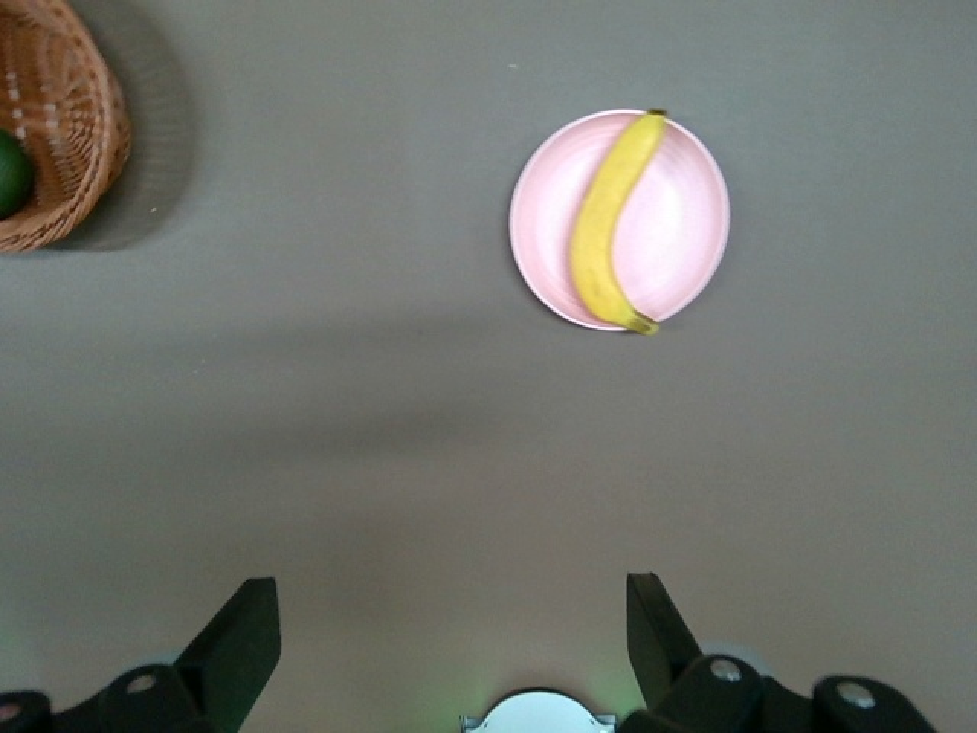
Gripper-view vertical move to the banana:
up
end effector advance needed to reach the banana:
384mm
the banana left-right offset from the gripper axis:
104mm to the right
